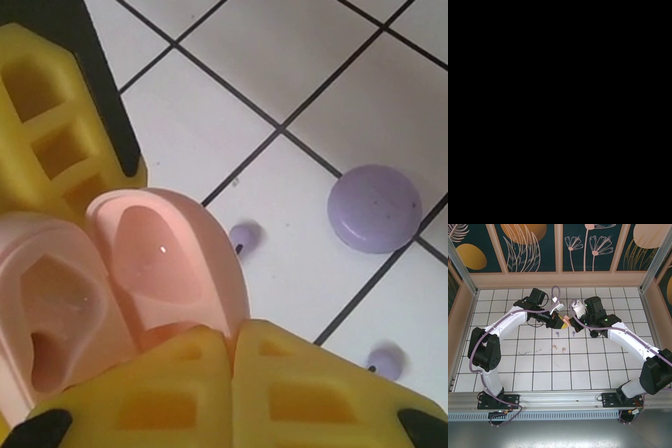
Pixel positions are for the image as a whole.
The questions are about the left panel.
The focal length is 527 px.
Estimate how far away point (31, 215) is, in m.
0.080
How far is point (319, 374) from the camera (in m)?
0.072
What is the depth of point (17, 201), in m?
0.085
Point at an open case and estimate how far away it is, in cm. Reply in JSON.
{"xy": [89, 295], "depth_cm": 8.3}
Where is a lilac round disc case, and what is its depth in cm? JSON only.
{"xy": [376, 208], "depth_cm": 27.9}
